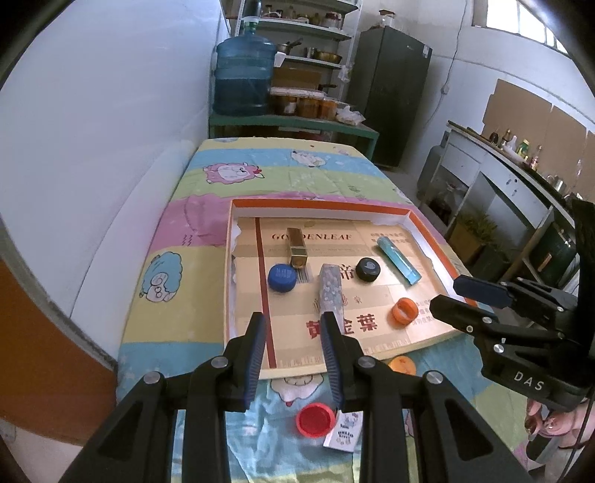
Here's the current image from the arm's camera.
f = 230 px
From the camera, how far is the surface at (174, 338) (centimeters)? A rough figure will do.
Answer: 18
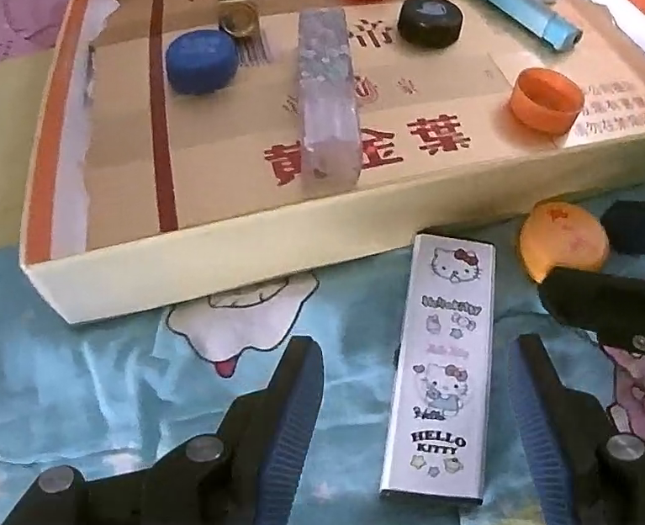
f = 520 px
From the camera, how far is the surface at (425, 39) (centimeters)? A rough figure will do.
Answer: 21
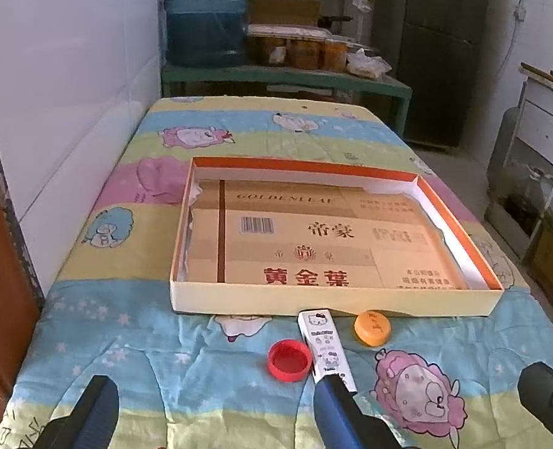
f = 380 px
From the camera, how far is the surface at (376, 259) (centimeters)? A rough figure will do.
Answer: 37
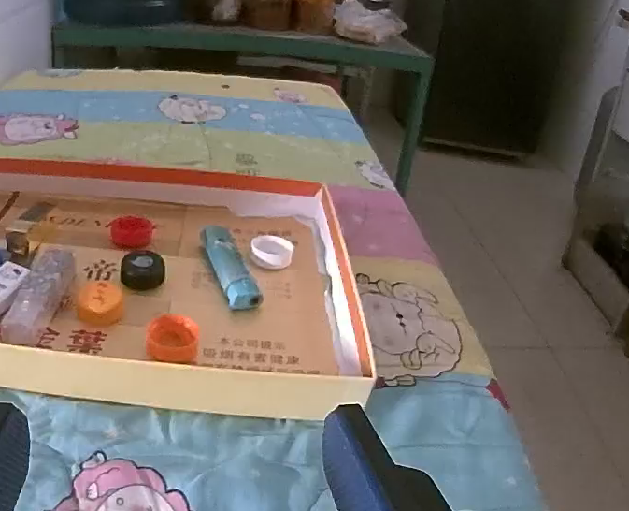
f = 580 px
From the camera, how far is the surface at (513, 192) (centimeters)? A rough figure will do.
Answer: 208
